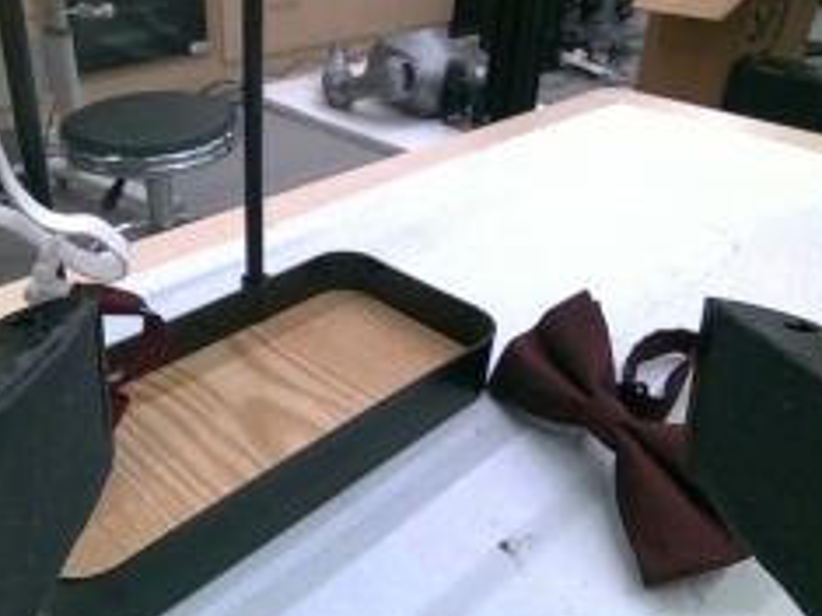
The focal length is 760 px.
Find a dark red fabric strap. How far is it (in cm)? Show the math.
Pixel: (554, 383)
Endpoints: (551, 314), (743, 554)
Span in the image = √((743 − 551)² + (554 − 314)²) = 307 px
True span ≈ 11.1 cm
Distance from the camera = focal length × true span / span in the image = 760 × 11.1 / 307 = 27.5 cm
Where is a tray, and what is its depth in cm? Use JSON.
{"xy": [330, 362], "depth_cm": 32.3}
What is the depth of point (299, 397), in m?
0.30
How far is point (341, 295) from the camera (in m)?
0.37
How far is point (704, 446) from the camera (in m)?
0.10
